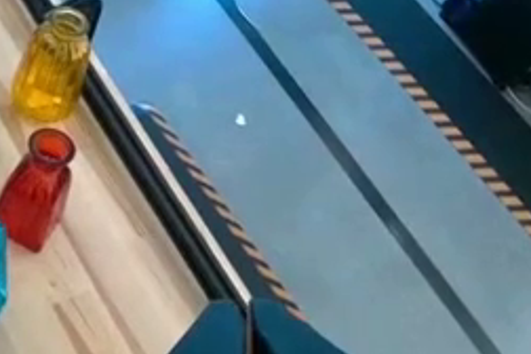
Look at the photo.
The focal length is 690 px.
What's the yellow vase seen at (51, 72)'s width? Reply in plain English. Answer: Close to 6 centimetres.
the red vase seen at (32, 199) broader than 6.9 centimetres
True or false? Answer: False
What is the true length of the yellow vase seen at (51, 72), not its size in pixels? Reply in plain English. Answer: Around 11 centimetres, longest side.
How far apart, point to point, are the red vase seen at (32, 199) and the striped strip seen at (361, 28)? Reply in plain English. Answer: Somewhere around 235 centimetres.
